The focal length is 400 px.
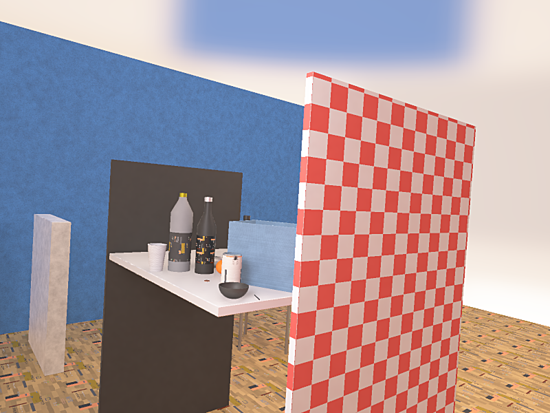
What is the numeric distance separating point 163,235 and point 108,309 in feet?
1.43

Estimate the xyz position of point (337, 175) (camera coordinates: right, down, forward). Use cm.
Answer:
(14.4, -7.2, 92.5)

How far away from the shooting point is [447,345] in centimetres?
129.7

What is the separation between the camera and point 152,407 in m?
2.11

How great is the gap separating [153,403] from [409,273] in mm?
1644

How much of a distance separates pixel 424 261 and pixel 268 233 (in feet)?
1.70

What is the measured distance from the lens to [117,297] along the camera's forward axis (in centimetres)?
196.2

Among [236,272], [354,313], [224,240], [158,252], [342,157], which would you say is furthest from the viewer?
[224,240]

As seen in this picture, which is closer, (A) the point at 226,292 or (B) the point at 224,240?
(A) the point at 226,292

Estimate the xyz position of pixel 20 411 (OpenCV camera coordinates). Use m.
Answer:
(-1.401, 1.125, 2.217)

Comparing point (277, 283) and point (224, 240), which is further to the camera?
point (224, 240)

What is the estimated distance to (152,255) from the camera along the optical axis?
61.49 inches

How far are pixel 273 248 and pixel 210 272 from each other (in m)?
0.33

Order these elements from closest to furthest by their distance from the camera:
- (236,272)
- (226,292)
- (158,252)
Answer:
1. (226,292)
2. (236,272)
3. (158,252)

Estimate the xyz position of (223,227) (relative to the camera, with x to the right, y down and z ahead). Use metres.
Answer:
(-0.298, 0.120, 2.315)

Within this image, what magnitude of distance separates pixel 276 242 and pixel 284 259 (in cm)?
6.5

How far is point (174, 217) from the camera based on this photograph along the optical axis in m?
1.59

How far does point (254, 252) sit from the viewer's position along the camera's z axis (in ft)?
4.69

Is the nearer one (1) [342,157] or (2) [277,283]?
(1) [342,157]

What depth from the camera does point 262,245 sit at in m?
1.41

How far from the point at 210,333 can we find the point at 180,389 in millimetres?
329

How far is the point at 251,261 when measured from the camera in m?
1.44

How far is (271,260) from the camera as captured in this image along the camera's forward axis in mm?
1399
